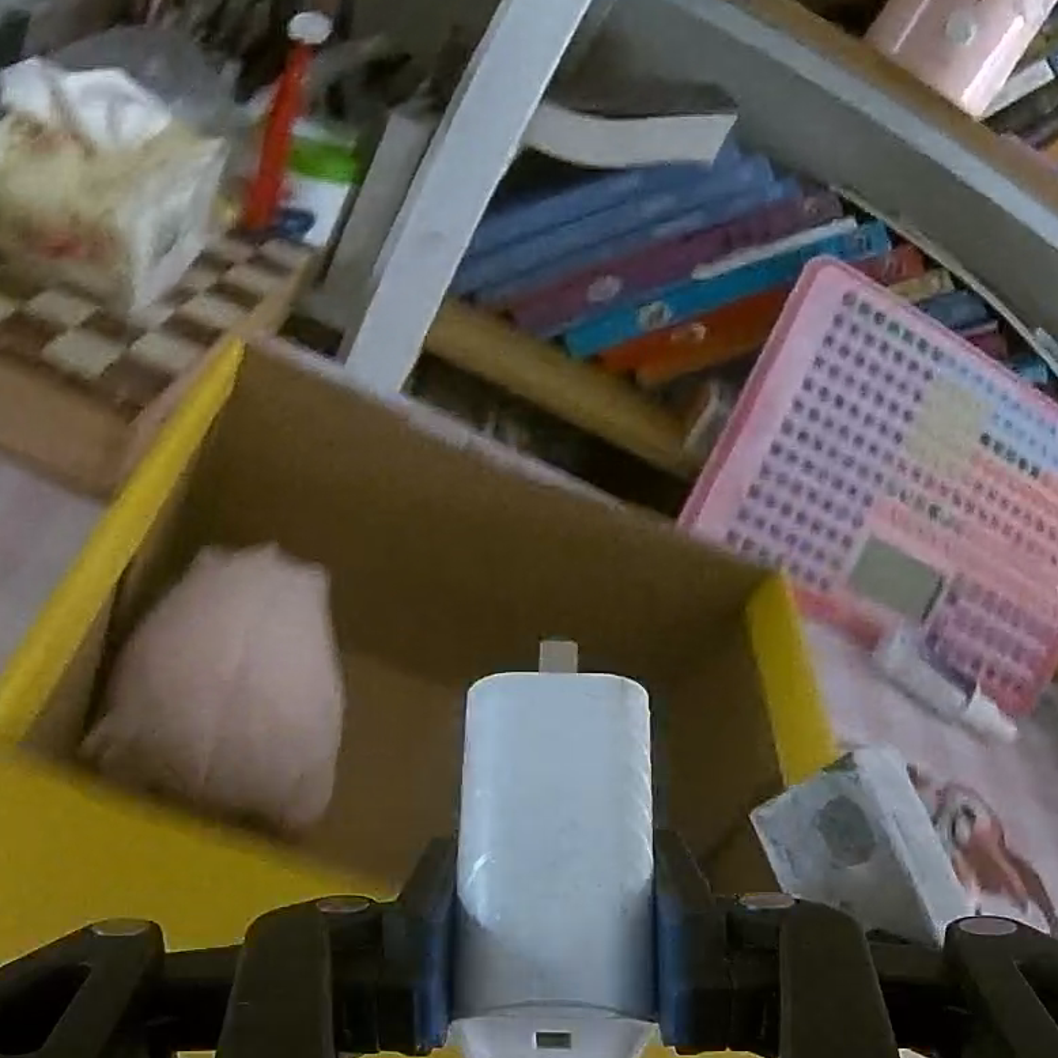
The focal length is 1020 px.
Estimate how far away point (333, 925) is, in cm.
9.6
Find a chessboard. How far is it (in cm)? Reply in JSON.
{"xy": [72, 340], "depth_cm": 41.9}
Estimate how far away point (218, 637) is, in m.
0.300
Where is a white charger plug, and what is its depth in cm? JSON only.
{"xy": [558, 846], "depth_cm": 11.9}
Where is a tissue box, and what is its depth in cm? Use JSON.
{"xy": [99, 197], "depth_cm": 41.3}
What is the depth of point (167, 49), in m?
0.555
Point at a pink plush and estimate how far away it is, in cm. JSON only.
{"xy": [235, 690], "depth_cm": 29.5}
